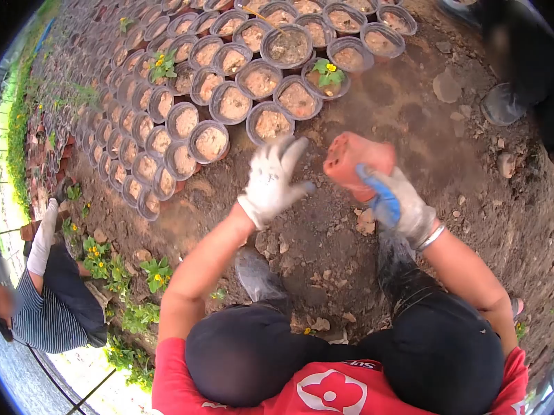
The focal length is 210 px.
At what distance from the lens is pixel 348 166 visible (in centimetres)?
27.0

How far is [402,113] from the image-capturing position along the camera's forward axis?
406 millimetres

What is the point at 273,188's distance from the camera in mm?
335

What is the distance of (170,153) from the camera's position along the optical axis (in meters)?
0.489

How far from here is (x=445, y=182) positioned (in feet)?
1.389

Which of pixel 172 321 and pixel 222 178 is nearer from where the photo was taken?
pixel 172 321

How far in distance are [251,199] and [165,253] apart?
1.555 feet

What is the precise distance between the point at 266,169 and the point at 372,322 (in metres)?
0.529

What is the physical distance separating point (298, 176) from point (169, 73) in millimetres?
434

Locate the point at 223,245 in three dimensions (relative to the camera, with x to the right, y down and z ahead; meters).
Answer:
(-0.086, 0.060, 0.329)

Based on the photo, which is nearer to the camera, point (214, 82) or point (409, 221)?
point (409, 221)

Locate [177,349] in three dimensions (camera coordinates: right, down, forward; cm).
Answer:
(-12.0, 16.5, 18.8)

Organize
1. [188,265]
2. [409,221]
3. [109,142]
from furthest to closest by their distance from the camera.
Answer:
1. [109,142]
2. [188,265]
3. [409,221]

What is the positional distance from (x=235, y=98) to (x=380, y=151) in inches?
13.49

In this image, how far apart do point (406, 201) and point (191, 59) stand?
558mm

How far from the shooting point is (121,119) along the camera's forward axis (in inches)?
19.29

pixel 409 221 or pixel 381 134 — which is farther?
pixel 381 134

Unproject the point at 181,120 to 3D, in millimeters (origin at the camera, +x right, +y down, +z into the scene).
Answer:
(-248, -228, 477)

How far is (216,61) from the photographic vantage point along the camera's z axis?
39.4cm

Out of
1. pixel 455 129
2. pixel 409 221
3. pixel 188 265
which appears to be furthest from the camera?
pixel 455 129

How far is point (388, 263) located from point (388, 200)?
238mm

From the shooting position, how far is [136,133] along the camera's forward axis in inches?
19.56

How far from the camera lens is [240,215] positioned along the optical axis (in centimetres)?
34.9
